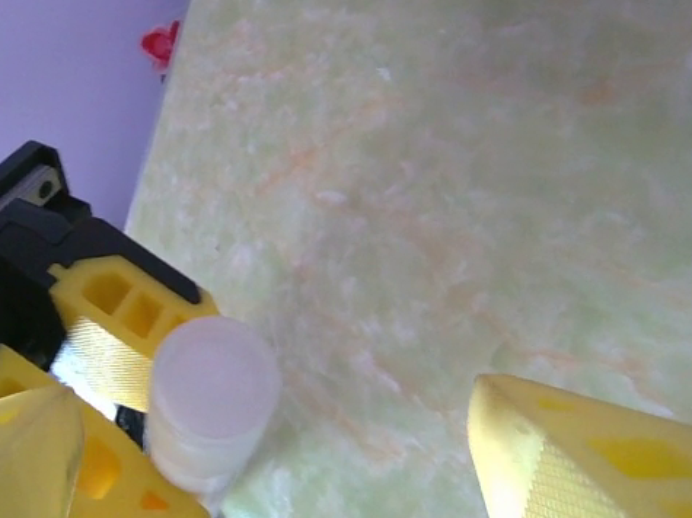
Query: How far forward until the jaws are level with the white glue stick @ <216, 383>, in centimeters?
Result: Something like 1.7 centimeters.
